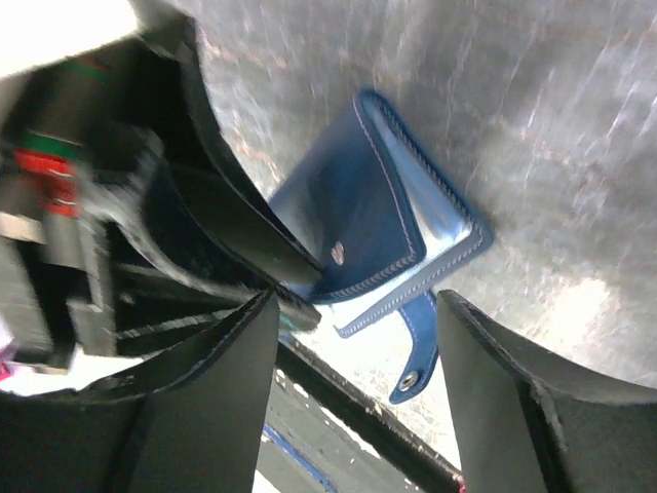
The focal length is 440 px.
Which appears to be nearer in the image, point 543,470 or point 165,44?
point 543,470

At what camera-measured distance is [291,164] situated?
0.221 m

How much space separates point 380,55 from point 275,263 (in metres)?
0.095

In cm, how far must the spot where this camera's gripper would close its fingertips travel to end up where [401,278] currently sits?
4.5

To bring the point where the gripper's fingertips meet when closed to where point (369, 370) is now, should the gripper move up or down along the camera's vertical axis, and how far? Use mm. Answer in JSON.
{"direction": "down", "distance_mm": 49}

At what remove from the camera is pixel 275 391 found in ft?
0.977

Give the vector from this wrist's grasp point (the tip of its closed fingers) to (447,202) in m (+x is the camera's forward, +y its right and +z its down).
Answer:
(0.019, 0.036, -0.035)

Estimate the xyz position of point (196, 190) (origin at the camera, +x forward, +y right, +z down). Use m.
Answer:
(0.158, -0.046, -0.019)

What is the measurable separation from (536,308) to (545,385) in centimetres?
11.0

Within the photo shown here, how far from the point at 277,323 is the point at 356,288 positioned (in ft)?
0.152

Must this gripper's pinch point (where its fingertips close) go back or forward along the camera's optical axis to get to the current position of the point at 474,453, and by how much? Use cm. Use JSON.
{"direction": "back", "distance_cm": 4.9}

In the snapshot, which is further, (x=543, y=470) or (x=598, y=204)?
(x=598, y=204)

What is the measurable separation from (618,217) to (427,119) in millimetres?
76

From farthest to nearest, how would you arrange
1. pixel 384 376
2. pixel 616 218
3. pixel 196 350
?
pixel 384 376, pixel 616 218, pixel 196 350

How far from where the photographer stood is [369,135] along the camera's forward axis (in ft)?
0.549

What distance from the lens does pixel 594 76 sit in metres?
0.131

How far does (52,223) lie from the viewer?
0.110 metres

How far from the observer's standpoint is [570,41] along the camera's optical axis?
132 millimetres

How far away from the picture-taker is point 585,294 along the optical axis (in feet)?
0.507

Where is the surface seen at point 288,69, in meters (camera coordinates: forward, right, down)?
(0.201, -0.017, -0.080)

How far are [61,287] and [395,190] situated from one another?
11.2cm

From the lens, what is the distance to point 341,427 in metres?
0.269

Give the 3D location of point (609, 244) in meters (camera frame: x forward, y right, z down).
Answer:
(0.144, 0.096, -0.001)

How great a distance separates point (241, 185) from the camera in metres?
0.162

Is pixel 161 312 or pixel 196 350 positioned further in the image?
pixel 161 312

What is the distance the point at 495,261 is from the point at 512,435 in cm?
10.7

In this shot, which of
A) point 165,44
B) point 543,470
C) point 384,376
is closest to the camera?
point 543,470
